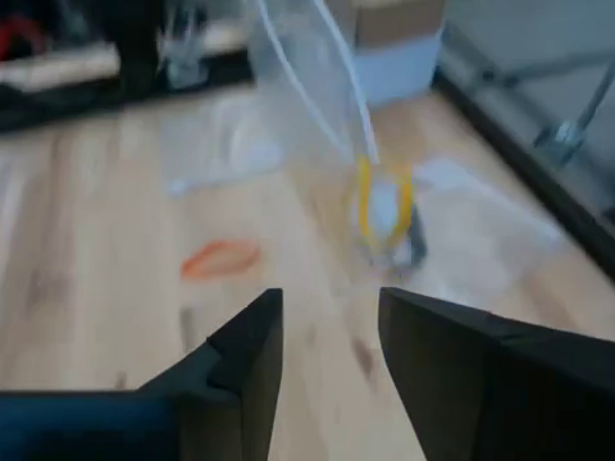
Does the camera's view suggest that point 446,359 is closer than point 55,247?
Yes

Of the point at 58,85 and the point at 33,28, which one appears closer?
the point at 58,85

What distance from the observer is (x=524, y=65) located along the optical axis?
194.3 centimetres

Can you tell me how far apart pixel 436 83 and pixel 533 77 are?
164.5cm

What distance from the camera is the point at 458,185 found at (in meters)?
0.439

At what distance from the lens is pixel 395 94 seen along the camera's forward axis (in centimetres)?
53.2

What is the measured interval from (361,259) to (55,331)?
27.5 cm

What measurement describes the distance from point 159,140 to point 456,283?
377mm

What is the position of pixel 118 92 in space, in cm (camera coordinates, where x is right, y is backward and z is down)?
(-25.2, -54.1, -18.3)

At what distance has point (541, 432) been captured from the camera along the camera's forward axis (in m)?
0.051

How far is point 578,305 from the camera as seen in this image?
348mm

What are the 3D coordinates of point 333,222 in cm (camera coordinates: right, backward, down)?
(2.5, -41.2, -0.8)

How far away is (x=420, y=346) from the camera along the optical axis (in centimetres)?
8.1

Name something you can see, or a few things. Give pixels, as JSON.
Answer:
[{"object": "bag", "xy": [319, 88]}]

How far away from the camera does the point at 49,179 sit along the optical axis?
467 mm

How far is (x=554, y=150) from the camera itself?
1.436 metres

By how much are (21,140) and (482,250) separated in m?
0.561

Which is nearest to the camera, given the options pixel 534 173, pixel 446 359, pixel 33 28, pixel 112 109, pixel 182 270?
pixel 446 359
